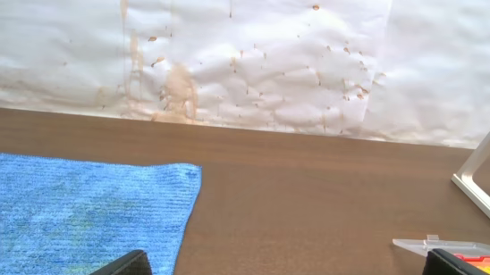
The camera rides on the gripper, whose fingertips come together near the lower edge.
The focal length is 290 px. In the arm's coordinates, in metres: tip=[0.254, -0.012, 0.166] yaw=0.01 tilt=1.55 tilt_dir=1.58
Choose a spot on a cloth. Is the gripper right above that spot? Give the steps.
Cloth: pixel (88, 211)
Going straight down, the gripper lands: below the image
Error right in the image ≈ -0.219 m
Error up in the image ≈ 0.192 m
Image right, in the arm's axes = (cos(yaw), sin(yaw)) = (cos(0.01), sin(0.01)) = (1.000, 0.010)
Image up, in the arm's axes = (-sin(yaw), cos(yaw)) = (-0.010, 1.000)
Move = error right · image right + error up · image up = -0.219 · (1.000, 0.010) + 0.192 · (-0.010, 1.000) = (-0.221, 0.190) m
New position = tip + move = (0.254, -0.012) + (-0.221, 0.190) = (0.033, 0.178) m
Length of the move = √((-0.221)² + 0.190²) = 0.291 m
Lined up (within 0.02 m)? 0.291 ≥ 0.02, so no
